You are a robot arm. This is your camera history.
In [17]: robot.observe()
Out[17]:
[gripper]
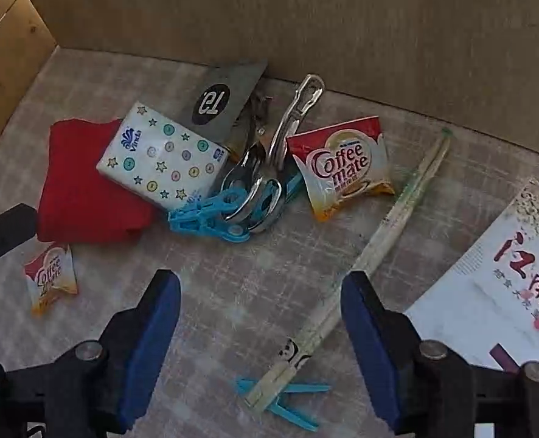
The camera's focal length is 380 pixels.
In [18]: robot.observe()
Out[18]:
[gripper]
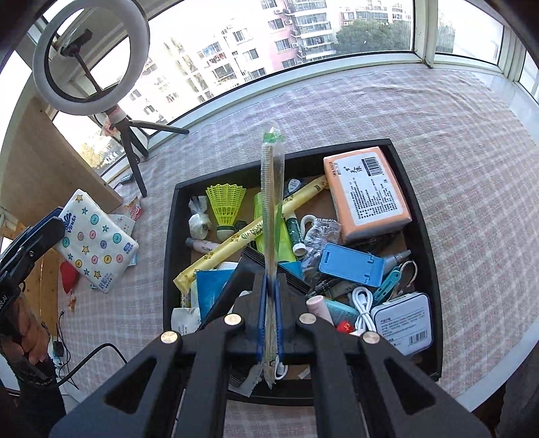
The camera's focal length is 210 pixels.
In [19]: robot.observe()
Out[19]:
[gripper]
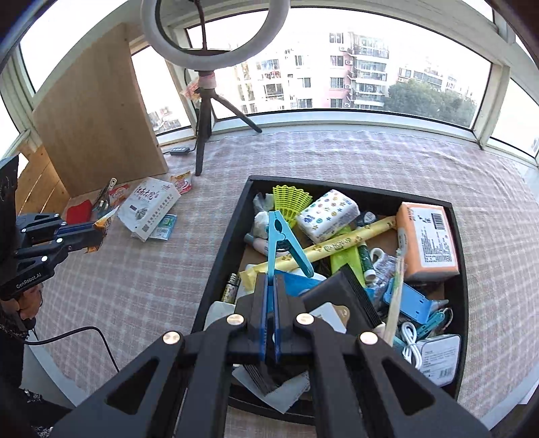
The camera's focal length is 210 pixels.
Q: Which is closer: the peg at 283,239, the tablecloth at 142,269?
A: the peg
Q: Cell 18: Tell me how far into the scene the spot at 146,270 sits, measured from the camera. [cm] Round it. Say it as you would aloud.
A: thirty-four centimetres
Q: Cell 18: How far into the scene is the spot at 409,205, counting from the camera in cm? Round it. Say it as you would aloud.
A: twenty-one centimetres
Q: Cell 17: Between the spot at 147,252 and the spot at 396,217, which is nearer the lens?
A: the spot at 396,217
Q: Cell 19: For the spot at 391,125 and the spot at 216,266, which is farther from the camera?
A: the spot at 391,125
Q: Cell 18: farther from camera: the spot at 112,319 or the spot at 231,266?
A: the spot at 112,319
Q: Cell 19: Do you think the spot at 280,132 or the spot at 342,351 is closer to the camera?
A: the spot at 342,351
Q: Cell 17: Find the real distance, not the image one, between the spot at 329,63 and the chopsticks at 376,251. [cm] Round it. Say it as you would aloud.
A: twelve centimetres
